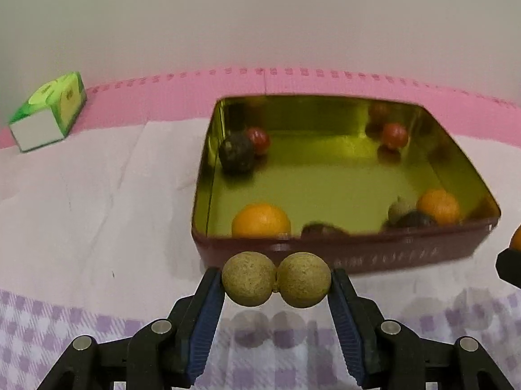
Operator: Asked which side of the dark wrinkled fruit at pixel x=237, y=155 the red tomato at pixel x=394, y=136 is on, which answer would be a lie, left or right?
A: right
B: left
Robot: B
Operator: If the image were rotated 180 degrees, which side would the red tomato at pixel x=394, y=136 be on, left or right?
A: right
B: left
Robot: B
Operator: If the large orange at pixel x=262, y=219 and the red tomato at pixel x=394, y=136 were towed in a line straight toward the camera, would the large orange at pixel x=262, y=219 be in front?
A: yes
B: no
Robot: A
